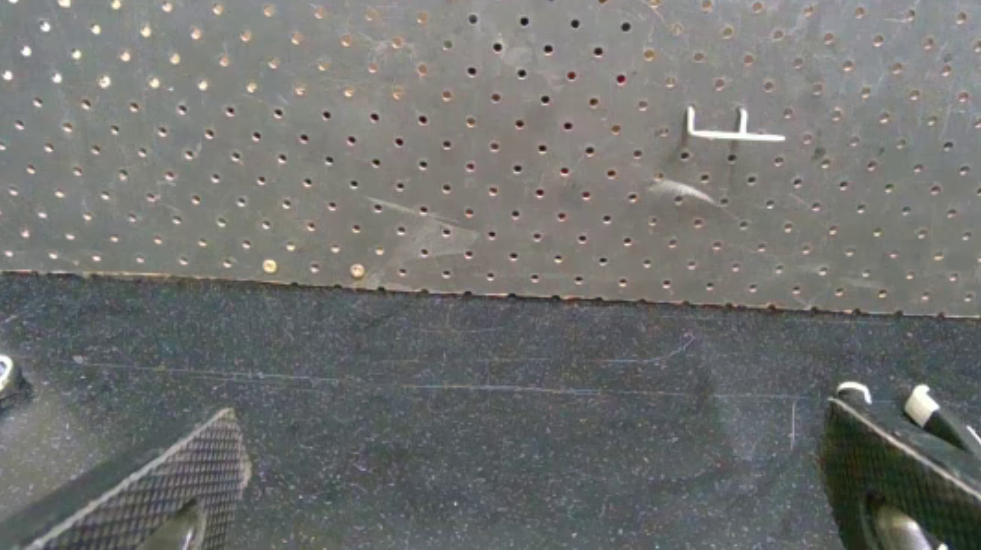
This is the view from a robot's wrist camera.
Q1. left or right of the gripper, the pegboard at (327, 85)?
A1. Left

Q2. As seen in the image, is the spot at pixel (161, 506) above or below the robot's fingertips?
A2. Below

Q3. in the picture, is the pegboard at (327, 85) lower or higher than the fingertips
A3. Higher

